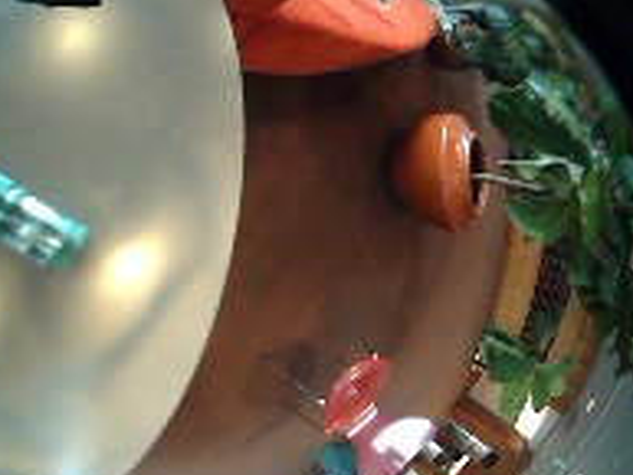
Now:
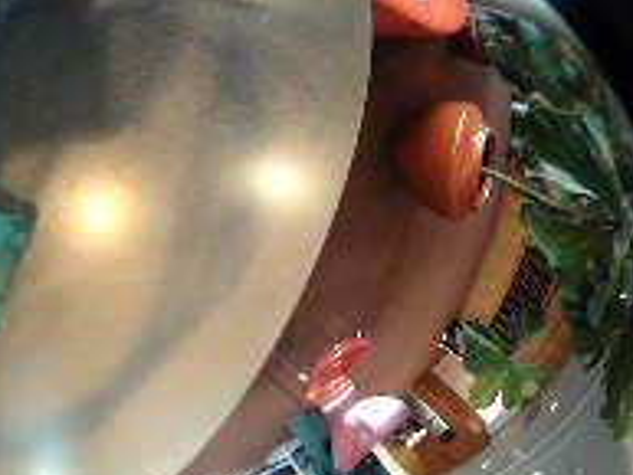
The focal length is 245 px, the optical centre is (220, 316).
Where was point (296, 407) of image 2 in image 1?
[323, 439]
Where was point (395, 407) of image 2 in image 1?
[424, 428]
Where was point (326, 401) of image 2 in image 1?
[350, 426]
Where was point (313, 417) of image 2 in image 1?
[341, 448]
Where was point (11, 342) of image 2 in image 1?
[72, 285]
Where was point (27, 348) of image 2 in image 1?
[79, 289]
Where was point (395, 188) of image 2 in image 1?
[396, 212]
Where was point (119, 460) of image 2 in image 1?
[119, 384]
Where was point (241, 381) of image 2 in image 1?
[195, 329]
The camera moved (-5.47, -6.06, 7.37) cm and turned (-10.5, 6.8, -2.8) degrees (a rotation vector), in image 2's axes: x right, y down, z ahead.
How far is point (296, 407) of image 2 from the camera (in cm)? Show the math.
Same point in image 1: (323, 439)
Lens distortion: too large to triangulate
Estimated depth ≈ 218.5 cm
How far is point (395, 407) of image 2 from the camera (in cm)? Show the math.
Same point in image 1: (424, 428)
Lens distortion: too large to triangulate
Estimated depth ≈ 107.2 cm
